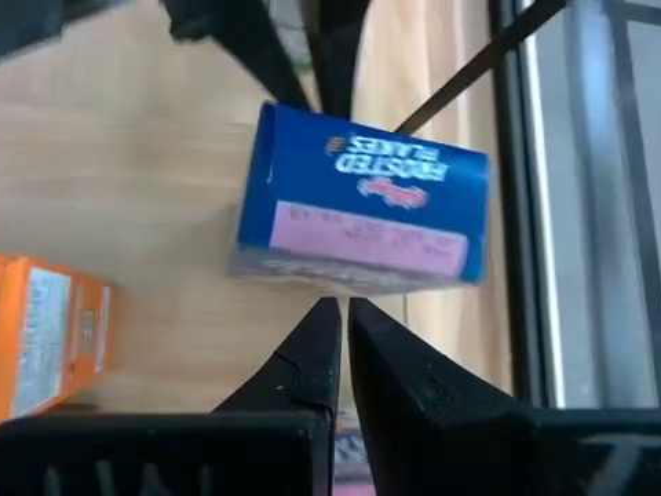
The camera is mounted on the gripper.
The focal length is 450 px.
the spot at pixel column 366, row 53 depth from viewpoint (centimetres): 32.6
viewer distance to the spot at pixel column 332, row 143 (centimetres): 12.8
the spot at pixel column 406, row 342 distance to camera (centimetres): 8.1
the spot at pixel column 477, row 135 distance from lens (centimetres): 34.1
